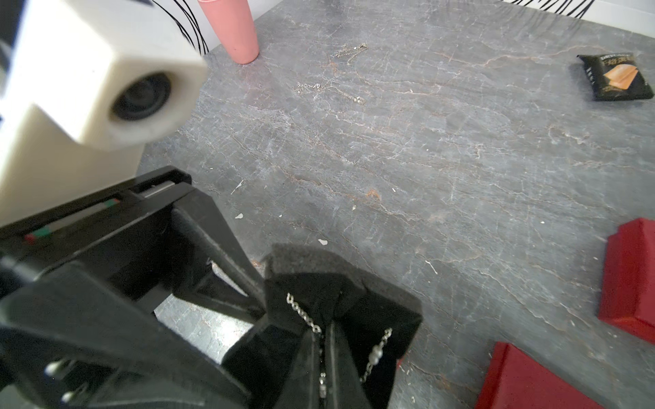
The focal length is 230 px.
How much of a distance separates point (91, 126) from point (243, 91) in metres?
0.401

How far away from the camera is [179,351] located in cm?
7.9

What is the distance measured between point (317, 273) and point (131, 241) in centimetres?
8.4

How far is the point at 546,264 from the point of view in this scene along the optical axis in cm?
21.9

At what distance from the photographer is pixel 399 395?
0.195 m

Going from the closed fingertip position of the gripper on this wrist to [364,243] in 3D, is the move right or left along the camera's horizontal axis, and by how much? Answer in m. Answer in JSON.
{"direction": "right", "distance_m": 0.048}

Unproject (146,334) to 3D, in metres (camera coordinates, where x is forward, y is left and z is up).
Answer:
(0.076, 0.058, -0.041)

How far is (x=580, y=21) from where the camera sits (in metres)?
0.354

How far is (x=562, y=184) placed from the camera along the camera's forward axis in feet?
0.819

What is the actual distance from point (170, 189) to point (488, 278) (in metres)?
0.272

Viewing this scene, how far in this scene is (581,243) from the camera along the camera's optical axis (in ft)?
0.727

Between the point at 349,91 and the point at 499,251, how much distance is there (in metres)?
0.288

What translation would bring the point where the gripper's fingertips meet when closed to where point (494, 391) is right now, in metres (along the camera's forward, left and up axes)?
(0.077, -0.130, -0.081)

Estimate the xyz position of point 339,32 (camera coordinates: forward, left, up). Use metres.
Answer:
(0.447, -0.037, 0.313)

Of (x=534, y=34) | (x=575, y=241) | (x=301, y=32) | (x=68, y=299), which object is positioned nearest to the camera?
(x=68, y=299)

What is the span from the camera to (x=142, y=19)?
0.195 feet

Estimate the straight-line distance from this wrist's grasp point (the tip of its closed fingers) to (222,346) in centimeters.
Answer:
19.1

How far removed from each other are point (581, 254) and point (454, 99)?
8.69 inches

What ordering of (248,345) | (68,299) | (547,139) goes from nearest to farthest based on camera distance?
1. (68,299)
2. (248,345)
3. (547,139)

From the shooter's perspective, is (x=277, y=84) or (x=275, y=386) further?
(x=277, y=84)

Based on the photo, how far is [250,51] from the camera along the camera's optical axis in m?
0.435

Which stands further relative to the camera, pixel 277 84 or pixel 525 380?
pixel 277 84

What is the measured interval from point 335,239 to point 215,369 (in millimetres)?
191

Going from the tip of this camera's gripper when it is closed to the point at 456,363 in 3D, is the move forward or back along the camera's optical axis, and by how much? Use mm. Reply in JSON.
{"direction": "forward", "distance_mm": 102}

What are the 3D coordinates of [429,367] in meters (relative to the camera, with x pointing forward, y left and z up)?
(0.199, -0.095, -0.133)

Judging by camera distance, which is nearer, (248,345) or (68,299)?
(68,299)

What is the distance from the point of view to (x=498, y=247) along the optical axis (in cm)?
23.2
